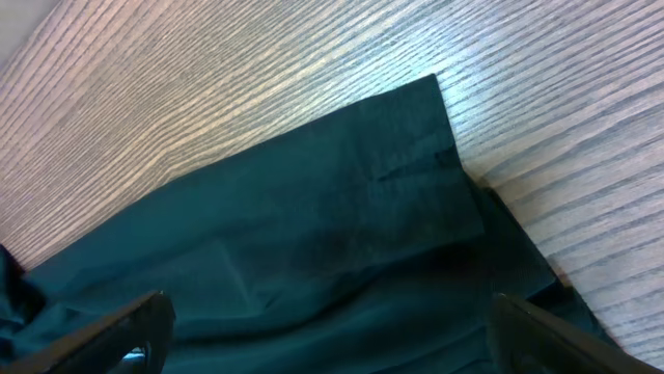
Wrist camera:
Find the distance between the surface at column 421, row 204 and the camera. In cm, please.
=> 18.4 cm
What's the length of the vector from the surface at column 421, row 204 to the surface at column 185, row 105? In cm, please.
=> 17.1 cm
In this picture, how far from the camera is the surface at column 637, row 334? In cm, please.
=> 15.7 cm
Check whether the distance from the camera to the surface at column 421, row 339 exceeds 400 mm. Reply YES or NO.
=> NO
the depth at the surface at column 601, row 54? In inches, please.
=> 5.9 in
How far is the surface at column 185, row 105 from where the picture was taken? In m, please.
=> 0.233 m
